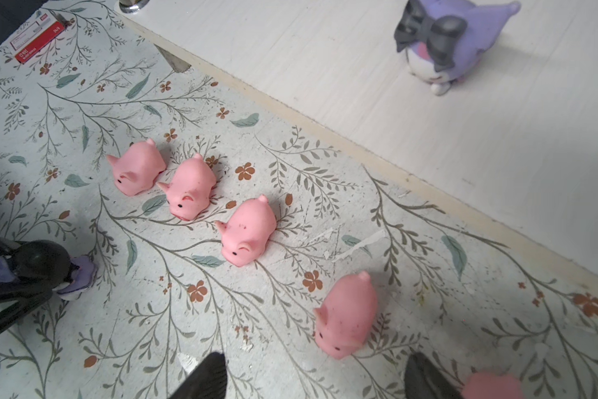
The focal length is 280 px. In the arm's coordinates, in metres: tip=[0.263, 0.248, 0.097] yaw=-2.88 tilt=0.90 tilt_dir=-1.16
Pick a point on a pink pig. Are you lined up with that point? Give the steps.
Pink pig: at (345, 314)
Where the gripper would land if lowered straight down: (337, 356)
Gap right in the image ≈ 0.006 m
Gap up in the image ≈ 0.020 m
Image right, in the arm's axes = (cos(yaw), sin(yaw)) = (cos(-2.88), sin(-2.88)) = (-0.966, -0.259)
Image up, in the arm's axes = (-sin(yaw), cos(yaw)) = (0.259, -0.966)
Move = gap right × image right + gap up × image up = 0.006 × (-0.966, -0.259) + 0.020 × (0.259, -0.966) = (-0.001, -0.021) m
New position = tip + move = (0.263, 0.248) + (-0.001, -0.021) = (0.262, 0.227) m
Length of the move = √((-0.001)² + (-0.021)²) = 0.021 m
Lined up (within 0.02 m)? 0.021 ≥ 0.02, so no
